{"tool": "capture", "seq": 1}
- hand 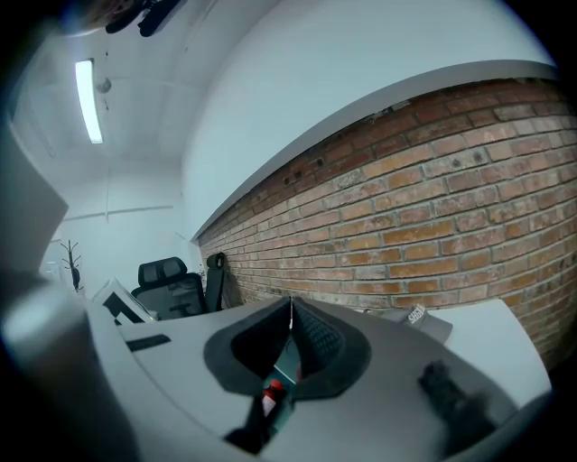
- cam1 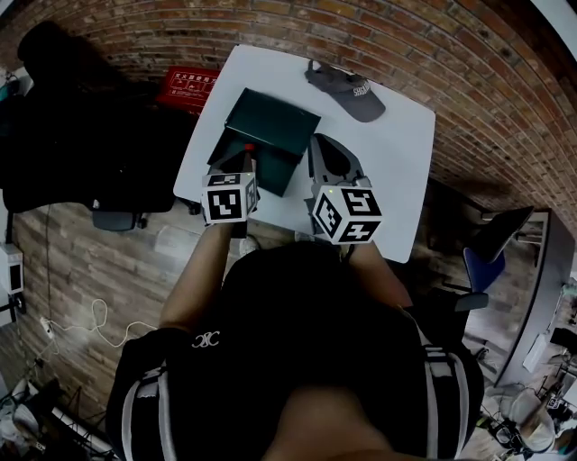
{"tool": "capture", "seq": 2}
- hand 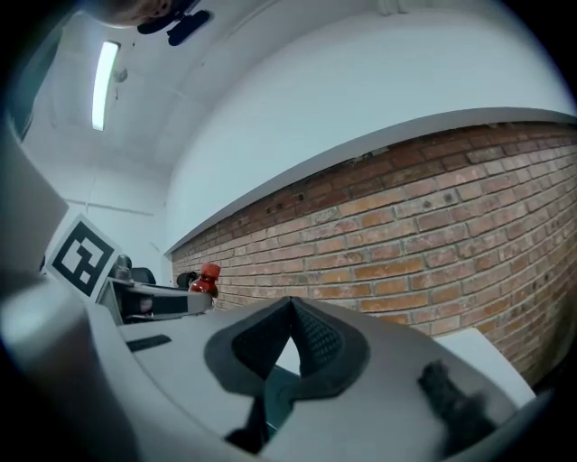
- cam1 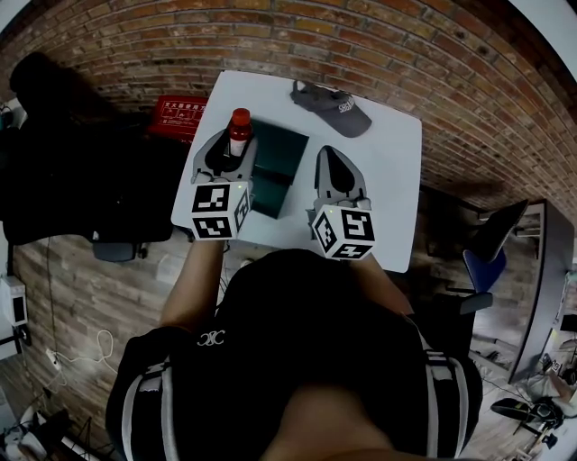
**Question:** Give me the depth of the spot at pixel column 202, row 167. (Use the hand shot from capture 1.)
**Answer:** 117.0 cm.

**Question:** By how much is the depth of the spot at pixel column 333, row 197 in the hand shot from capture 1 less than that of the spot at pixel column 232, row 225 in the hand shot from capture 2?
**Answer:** 36.8 cm.

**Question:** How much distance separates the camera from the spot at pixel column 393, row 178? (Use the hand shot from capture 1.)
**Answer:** 35.7 cm.

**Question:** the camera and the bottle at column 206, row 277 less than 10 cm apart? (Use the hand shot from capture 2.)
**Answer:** No.

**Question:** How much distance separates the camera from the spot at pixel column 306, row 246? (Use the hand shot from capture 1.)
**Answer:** 62.8 cm.

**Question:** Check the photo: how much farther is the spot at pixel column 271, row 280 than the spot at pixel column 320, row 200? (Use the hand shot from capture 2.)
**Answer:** 10.0 cm.

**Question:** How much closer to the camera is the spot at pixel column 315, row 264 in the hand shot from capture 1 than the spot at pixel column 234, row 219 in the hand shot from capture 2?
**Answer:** 26.8 cm.

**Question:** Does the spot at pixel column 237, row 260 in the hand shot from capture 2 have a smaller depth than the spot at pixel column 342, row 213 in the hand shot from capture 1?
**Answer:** No.

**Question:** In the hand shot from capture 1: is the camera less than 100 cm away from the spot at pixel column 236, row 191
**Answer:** Yes.

